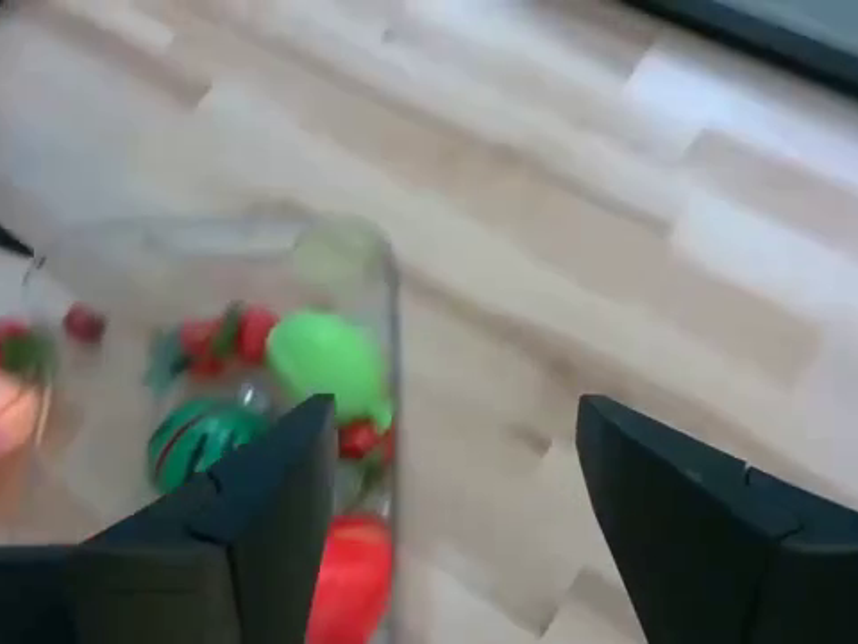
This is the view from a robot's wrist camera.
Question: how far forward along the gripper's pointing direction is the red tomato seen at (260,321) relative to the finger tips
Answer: 20.6 centimetres

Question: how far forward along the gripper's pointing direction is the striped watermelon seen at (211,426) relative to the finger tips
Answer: 14.8 centimetres

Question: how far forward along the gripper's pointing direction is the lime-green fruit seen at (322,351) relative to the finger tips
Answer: 17.6 centimetres

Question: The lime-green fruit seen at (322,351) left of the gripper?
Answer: Yes

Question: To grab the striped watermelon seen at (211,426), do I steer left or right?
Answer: Left

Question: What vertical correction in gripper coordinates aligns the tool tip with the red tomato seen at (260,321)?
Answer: 6.0 centimetres down

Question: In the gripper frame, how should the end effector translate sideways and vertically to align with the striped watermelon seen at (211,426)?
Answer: 11.1 centimetres left, 9.2 centimetres down

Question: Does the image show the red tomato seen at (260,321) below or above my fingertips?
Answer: Above

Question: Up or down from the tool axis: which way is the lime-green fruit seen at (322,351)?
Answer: Down

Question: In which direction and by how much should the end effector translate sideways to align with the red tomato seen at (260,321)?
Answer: 9.9 centimetres left

